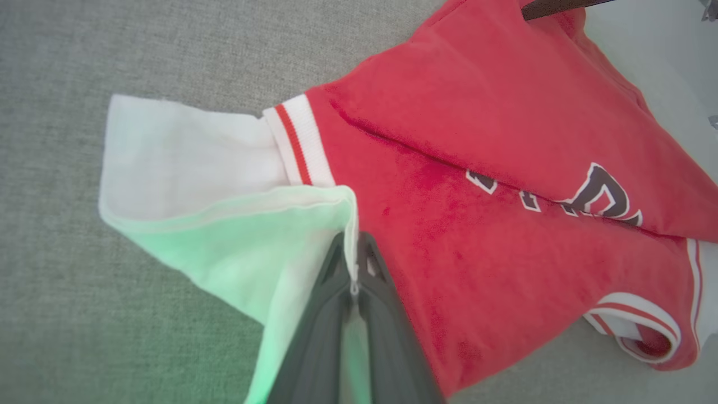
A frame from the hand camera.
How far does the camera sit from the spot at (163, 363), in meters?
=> Roughly 0.091m
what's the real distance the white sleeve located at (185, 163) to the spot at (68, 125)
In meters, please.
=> Roughly 0.042m
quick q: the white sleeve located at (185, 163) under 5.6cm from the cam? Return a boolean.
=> False
